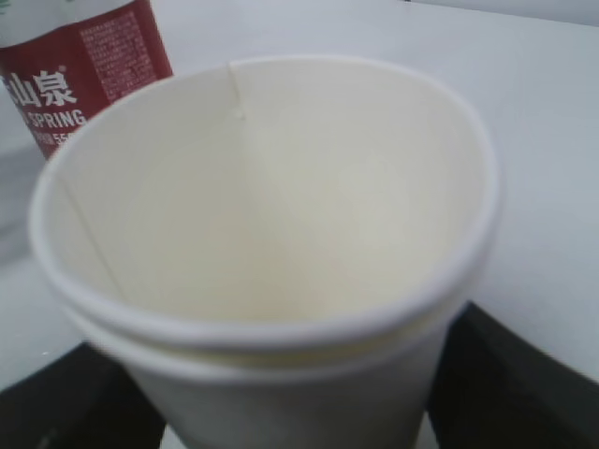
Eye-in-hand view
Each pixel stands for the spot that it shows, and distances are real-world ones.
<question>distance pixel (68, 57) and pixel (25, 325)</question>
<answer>About 0.103 metres.</answer>
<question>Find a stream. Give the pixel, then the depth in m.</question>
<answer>I can't see the stream here.</answer>
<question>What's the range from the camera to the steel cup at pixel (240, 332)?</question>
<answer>I can't spot any steel cup.</answer>
